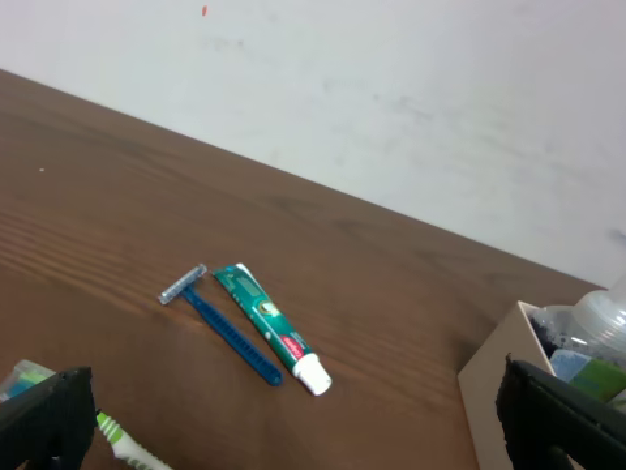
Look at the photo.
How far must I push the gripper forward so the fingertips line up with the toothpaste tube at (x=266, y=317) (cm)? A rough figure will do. About 20 centimetres, forward only.
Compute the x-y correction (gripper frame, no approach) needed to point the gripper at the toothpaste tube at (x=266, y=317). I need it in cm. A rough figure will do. The gripper should go 2 centimetres to the left and 13 centimetres down.
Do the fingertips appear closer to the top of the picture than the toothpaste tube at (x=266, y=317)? No.
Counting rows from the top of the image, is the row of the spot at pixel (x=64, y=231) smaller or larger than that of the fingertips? The row number is smaller for the spot at pixel (x=64, y=231).
